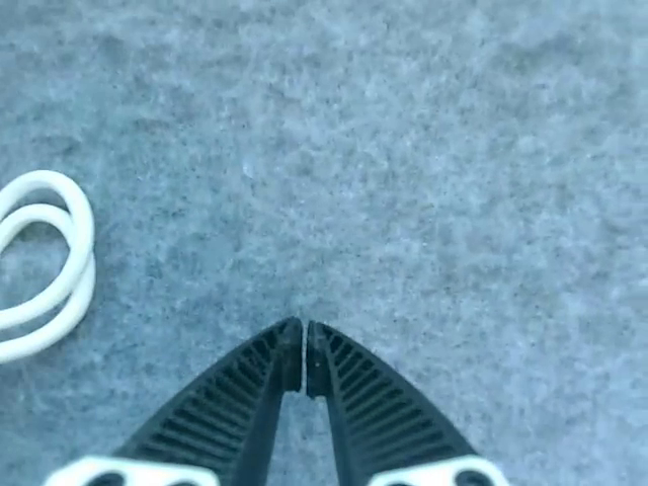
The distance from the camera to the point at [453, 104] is 5.6 inches.
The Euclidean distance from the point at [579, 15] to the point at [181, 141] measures 5.2 inches.
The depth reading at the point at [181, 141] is 5.9 inches.
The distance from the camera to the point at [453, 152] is 5.6 inches.
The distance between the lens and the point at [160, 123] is 6.0 inches.
